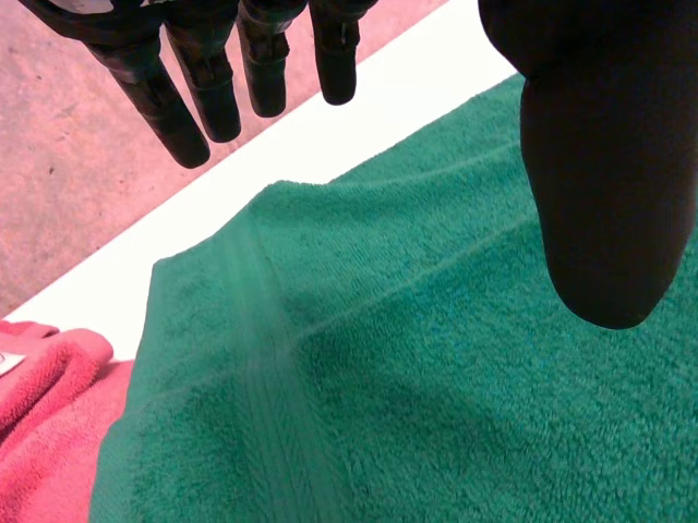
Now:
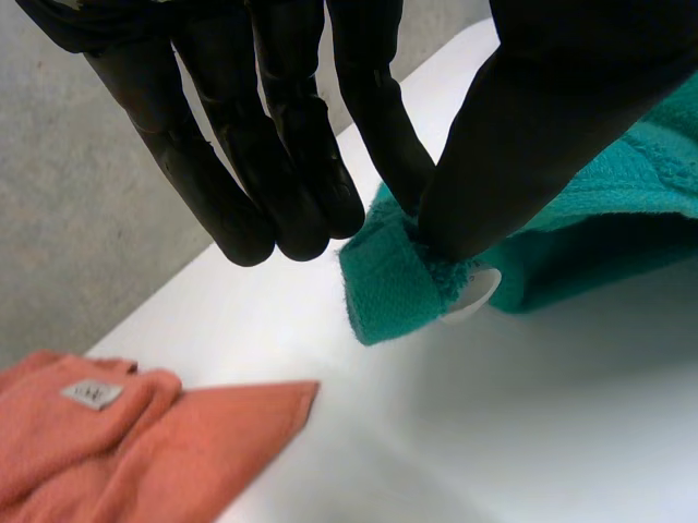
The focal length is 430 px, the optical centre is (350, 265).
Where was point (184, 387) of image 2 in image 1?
[117, 356]
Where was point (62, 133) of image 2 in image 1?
out of view
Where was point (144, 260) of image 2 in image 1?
[81, 208]
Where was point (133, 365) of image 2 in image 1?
[50, 331]
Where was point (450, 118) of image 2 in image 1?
[468, 53]
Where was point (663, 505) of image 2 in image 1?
out of view
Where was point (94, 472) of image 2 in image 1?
out of view
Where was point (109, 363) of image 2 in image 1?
[17, 328]
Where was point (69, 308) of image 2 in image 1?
out of view
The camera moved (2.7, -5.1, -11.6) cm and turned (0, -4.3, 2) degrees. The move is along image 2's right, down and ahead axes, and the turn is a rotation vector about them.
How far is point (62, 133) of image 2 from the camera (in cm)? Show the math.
In image 1: out of view, so can't triangulate
Depth ≈ 55.1 cm
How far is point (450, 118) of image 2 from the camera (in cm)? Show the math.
In image 1: (468, 53)
Lens distortion: small
Corrected for the turn = (468, 53) rotated by (0, 4.3, -2) degrees = (496, 43)
Disparity in y = 43 - 118 = -75 px
Pixels from centre = 43 - 265 = -222 px
Depth = (focal length * move down - pixels from centre * move ahead) / disparity = (430 * (-5.1) - (-222) * (-11.6)) / (-75) = (-2193 - 2575.2) / (-75) = -4768.2 / (-75) = 63.6 cm
